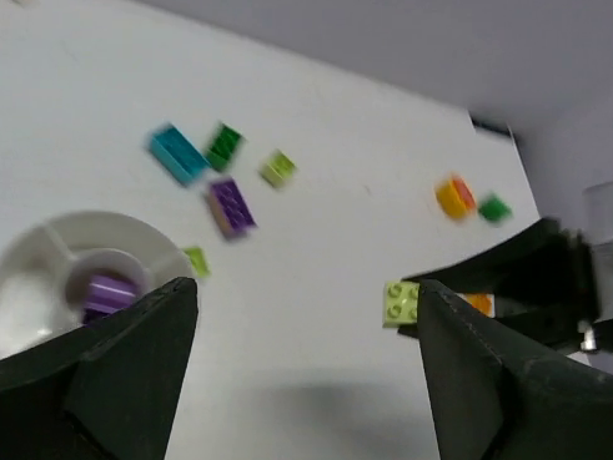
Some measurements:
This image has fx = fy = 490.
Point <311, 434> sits 496 mm from the camera.
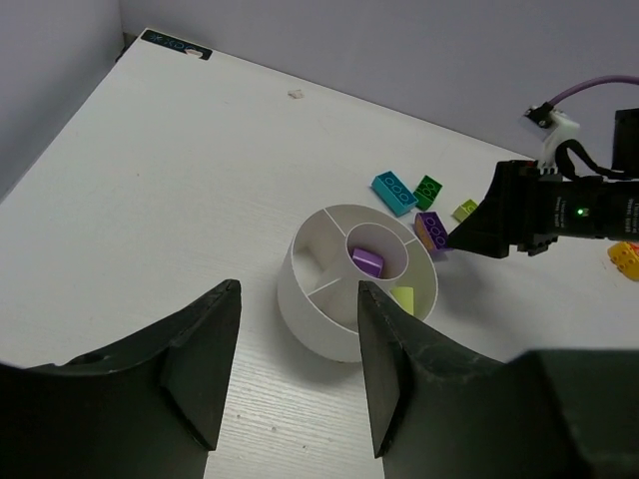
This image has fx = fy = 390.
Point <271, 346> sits 400 mm from the camera.
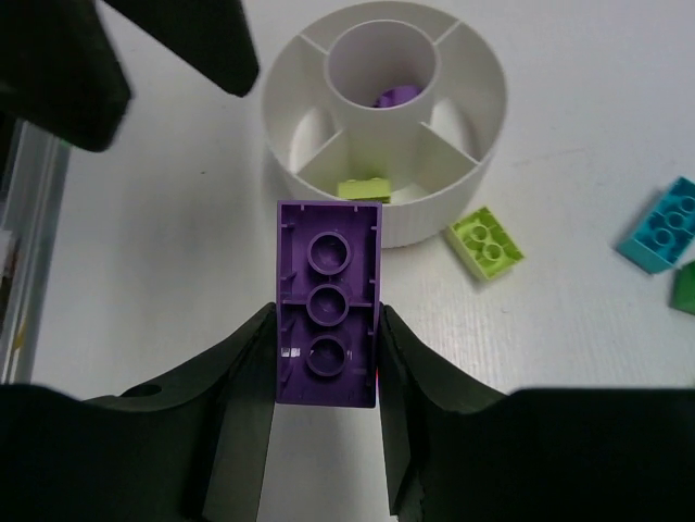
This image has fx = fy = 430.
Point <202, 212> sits 345 mm from the camera.
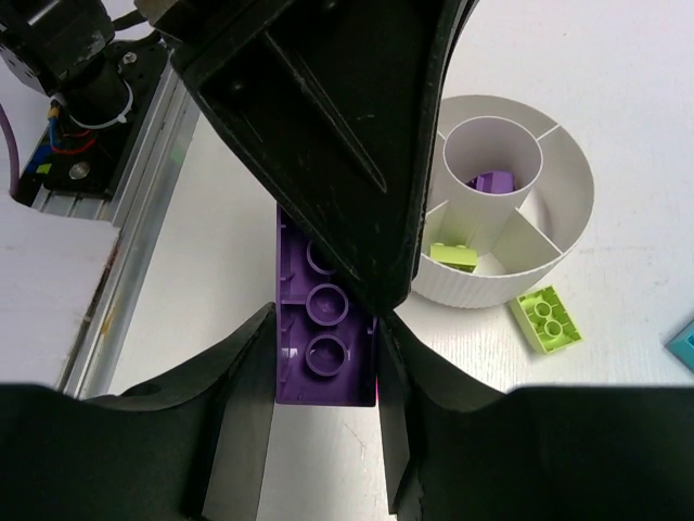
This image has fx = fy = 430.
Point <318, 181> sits 114 mm from the camera.
